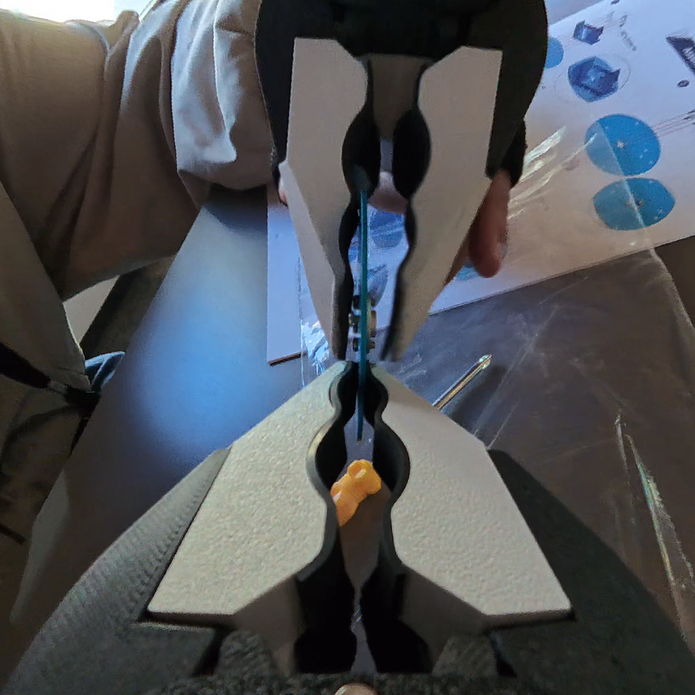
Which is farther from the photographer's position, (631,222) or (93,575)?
(631,222)

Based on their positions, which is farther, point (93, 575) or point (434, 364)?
point (434, 364)

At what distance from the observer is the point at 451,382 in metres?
0.20

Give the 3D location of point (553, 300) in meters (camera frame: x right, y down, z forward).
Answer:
(0.098, -0.020, 0.207)

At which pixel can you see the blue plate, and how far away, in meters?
(363,242), 0.130 meters

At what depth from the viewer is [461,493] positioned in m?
0.08

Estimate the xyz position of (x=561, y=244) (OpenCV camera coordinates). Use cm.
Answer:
(10.8, -4.9, 22.4)

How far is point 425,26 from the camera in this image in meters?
0.16

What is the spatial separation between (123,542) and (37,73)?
41.0 cm

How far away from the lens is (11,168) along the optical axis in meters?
0.36

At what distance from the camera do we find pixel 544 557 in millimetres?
66

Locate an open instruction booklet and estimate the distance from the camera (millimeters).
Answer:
(659, 130), 243 millimeters

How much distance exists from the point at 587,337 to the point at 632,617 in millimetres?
154

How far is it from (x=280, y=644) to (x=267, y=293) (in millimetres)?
237

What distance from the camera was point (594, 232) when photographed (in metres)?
0.22

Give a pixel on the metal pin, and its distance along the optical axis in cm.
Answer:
(463, 383), 19.6 cm

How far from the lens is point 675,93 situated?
25.4 centimetres

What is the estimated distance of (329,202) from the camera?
14.7 centimetres

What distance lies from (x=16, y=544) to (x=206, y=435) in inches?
10.93
